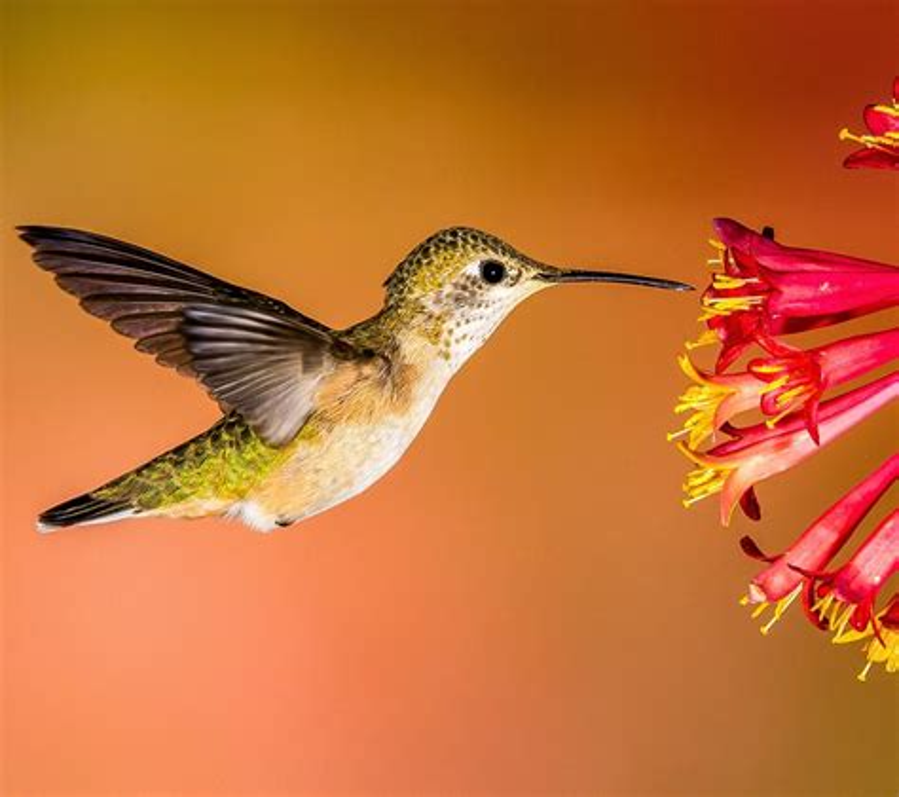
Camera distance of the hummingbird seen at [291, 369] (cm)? Maybe 23.3 centimeters.
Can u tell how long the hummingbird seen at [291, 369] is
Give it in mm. Roughly 84 millimeters at its longest.
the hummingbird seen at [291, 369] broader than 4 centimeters No
